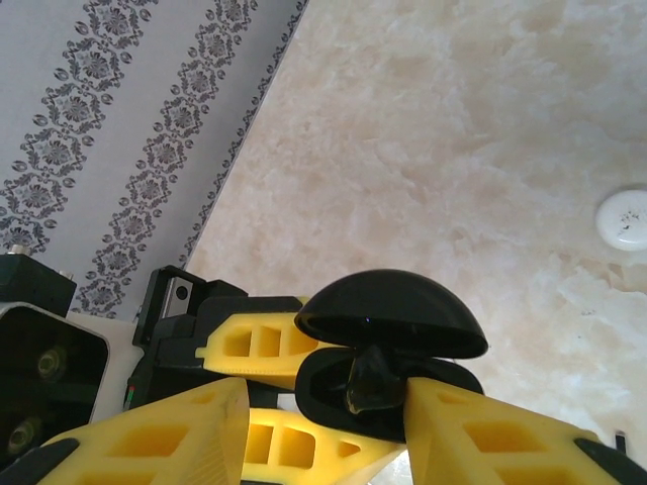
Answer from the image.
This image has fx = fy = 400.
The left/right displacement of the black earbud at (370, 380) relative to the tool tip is 0.4 in right.
